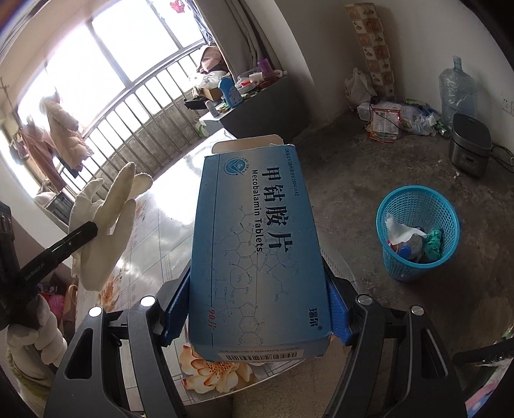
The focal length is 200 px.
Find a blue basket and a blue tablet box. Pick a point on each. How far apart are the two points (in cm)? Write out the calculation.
Blue basket: at (418, 206), depth ≈ 44.9 cm
Blue tablet box: at (259, 299), depth ≈ 8.5 cm
Gap in the image plane ≈ 49.5 cm
Depth gap = 44.9 - 8.5 = 36.4 cm
Total distance = sqrt(gap in the image plane^2 + depth gap^2) = sqrt(49.5^2 + 36.4^2) = 61.4 cm
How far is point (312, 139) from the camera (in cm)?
117.0
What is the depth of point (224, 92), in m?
0.921
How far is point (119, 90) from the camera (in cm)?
156.8
